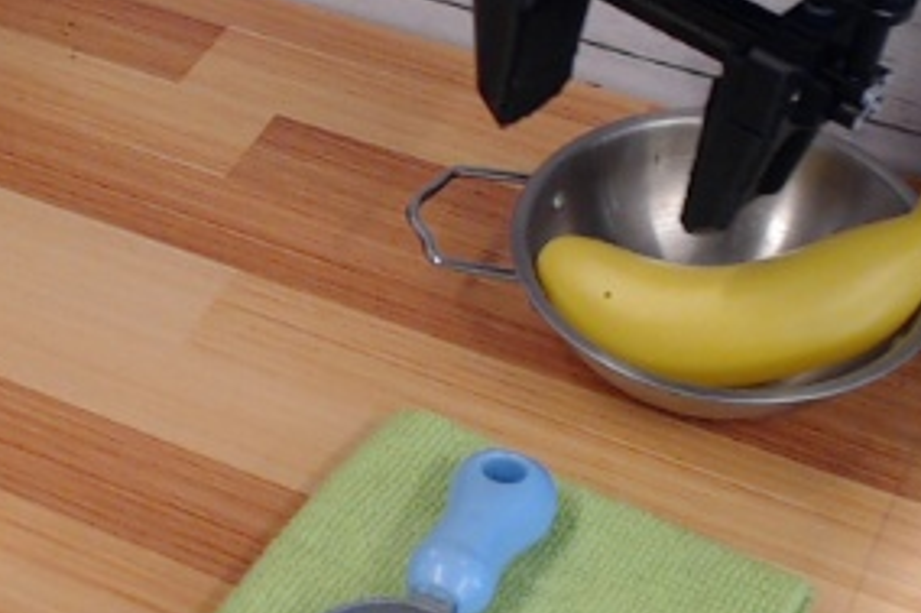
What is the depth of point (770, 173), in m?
0.43
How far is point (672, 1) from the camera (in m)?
0.41
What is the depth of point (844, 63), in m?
0.39
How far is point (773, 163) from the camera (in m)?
0.43
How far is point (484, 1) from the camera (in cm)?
43.6
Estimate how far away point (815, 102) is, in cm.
39.6
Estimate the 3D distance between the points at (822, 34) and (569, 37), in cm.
7.8
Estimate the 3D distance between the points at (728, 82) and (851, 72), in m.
0.02
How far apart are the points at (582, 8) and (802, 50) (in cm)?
7.3
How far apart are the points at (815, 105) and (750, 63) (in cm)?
1.7
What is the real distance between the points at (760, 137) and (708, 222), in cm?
2.8
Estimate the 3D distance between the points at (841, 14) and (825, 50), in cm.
0.8
